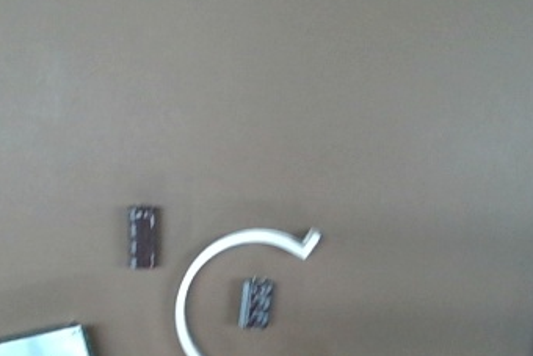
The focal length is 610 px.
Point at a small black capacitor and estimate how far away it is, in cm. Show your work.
Position in the image: (259, 305)
Opposite edges: (253, 328), (259, 278)
Apparent size = √((259 − 253)² + (328 − 278)²) = 50 px
True size ≈ 5.0 cm
Distance from the camera = focal length × true size ÷ apparent size = 610 × 5.0 ÷ 50 = 61.0 cm
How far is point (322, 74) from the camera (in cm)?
59.5
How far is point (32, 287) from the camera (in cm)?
63.5
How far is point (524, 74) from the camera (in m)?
0.588
